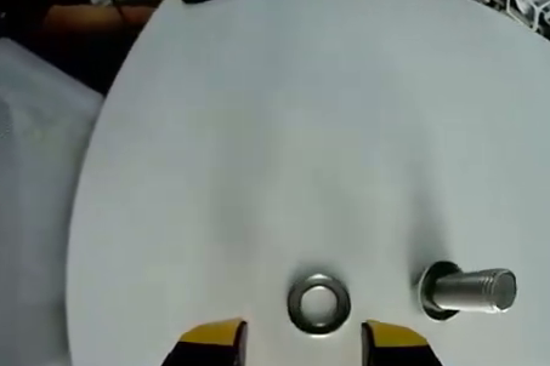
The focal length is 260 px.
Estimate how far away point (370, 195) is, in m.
0.156
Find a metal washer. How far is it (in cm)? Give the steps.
Location: (319, 279)
Edges: (288, 304), (350, 304)
Size in pixels = 350 - 288 = 62 px
Actual size ≈ 3.5 cm
Depth = focal length · actual size / size in pixels = 260 · 3.5 / 62 = 14.7 cm
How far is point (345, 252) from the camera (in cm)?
14.6
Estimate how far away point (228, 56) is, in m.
0.196
